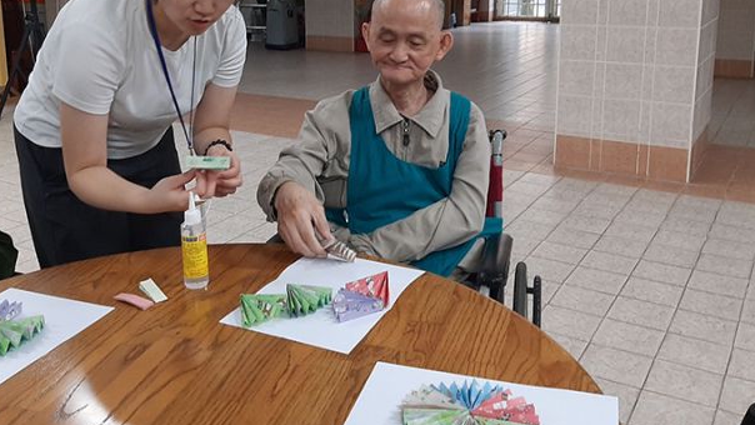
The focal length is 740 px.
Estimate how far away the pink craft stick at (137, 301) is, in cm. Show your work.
Endpoints: (116, 294), (152, 307)
True span ≈ 6.8 cm
Span in pixels = √((152 − 116)² + (307 − 294)²) = 38 px
Depth = focal length × true span ÷ span in pixels = 740 × 6.8 ÷ 38 = 132.4 cm
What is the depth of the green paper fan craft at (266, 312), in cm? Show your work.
Endpoints: (239, 310), (287, 310)
True span ≈ 8.5 cm
Span in pixels = 287 − 239 = 48 px
Depth = focal length × true span ÷ span in pixels = 740 × 8.5 ÷ 48 = 131.0 cm
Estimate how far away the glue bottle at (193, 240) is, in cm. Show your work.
Endpoints: (191, 191), (197, 289)
True span ≈ 18.5 cm
Span in pixels = √((197 − 191)² + (289 − 191)²) = 98 px
Depth = focal length × true span ÷ span in pixels = 740 × 18.5 ÷ 98 = 139.7 cm
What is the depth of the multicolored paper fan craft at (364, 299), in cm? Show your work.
Endpoints: (330, 306), (389, 291)
True span ≈ 11.1 cm
Span in pixels = √((389 − 330)² + (306 − 291)²) = 61 px
Depth = focal length × true span ÷ span in pixels = 740 × 11.1 ÷ 61 = 134.7 cm
